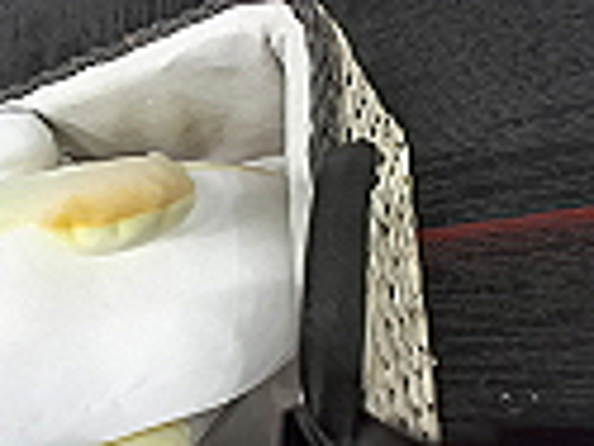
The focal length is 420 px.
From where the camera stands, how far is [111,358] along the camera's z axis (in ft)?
0.508

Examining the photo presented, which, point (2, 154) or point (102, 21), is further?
point (102, 21)

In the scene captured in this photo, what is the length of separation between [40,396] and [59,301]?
0.115ft

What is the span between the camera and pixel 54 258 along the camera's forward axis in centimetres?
14.8

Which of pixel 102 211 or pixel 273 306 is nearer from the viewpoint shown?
pixel 102 211

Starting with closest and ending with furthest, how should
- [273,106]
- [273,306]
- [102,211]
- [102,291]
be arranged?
[102,211], [102,291], [273,306], [273,106]

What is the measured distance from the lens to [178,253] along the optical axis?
17.1 cm

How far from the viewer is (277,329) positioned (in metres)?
0.205

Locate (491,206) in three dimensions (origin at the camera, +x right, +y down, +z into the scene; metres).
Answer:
(0.128, -0.011, 0.290)

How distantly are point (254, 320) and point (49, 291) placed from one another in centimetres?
8.7

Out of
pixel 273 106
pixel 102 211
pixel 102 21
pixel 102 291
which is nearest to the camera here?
pixel 102 211

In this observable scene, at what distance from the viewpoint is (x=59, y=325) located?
145 millimetres

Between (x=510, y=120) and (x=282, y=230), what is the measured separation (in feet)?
0.613

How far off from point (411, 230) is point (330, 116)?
14.1 centimetres

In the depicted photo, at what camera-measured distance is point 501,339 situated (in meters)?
0.276

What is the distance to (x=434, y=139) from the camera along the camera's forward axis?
0.311 m

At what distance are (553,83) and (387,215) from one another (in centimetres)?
15.7

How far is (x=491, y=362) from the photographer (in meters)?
0.277

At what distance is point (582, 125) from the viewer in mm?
278

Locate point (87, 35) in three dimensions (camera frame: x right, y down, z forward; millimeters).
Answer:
(-255, -230, 484)

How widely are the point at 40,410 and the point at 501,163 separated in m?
0.295

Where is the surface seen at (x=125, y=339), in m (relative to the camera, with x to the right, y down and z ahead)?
(-0.068, 0.046, 0.158)

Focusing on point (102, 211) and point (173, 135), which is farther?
point (173, 135)
